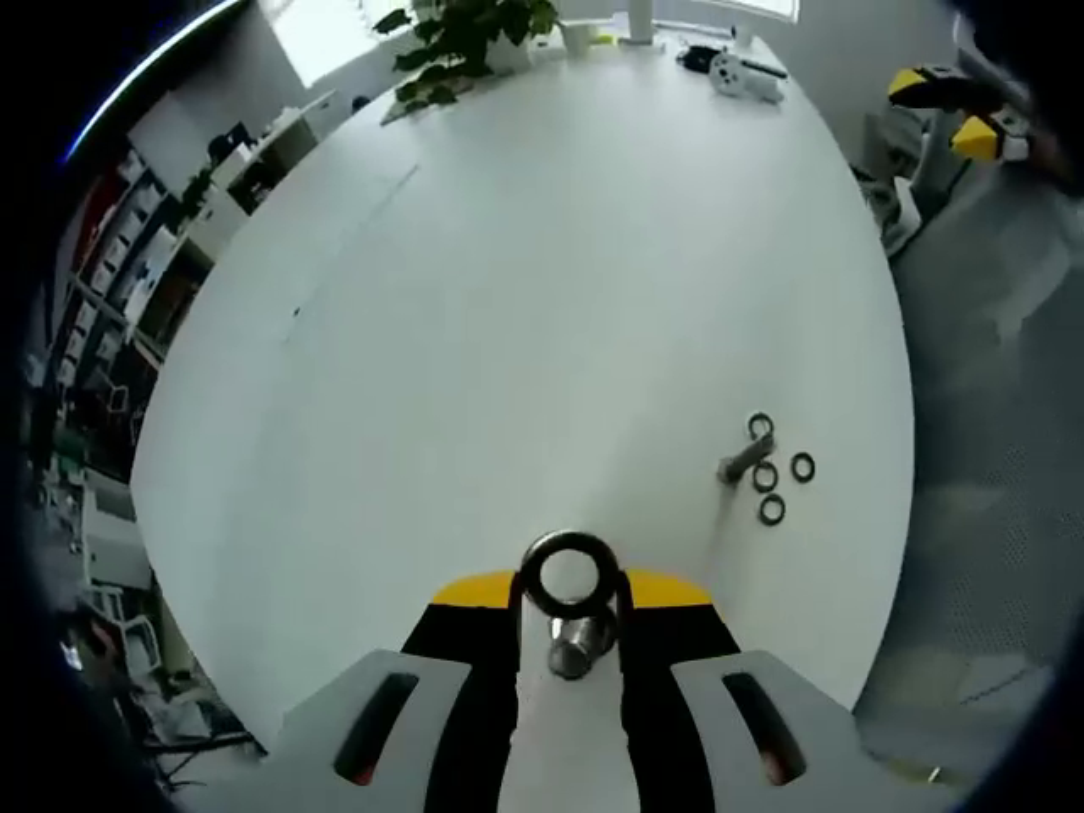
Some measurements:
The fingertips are 7.5 centimeters off the table.
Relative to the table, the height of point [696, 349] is 0.0 centimeters.
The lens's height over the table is 20.7 centimeters.
